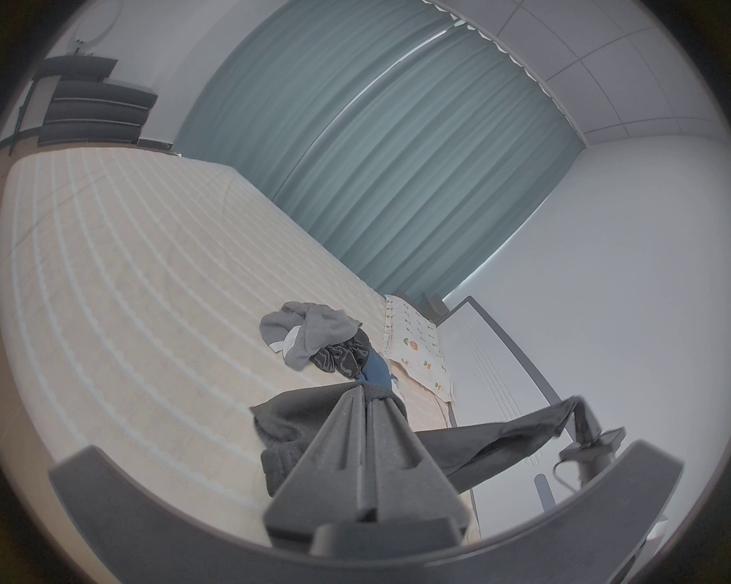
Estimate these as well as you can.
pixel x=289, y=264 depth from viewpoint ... 819 mm.
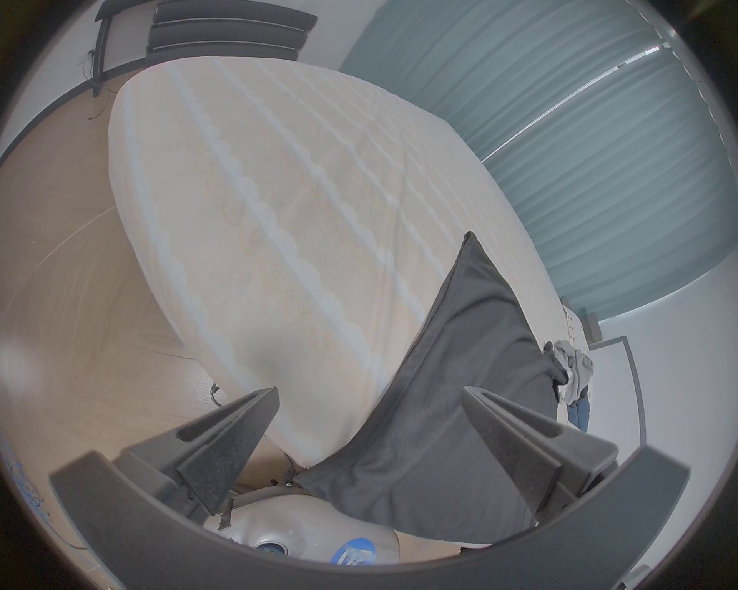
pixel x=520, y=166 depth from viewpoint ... 1037 mm.
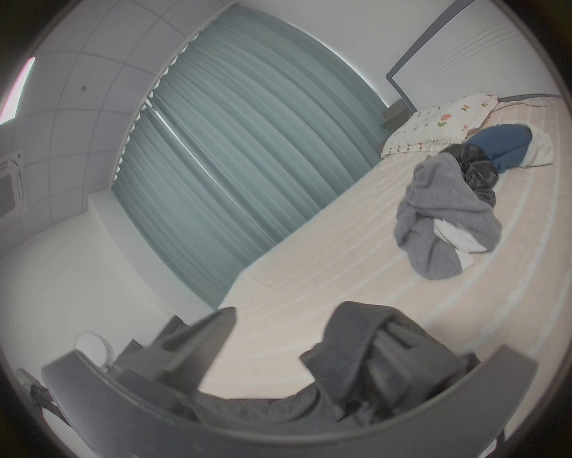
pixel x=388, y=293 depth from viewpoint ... 242 mm.
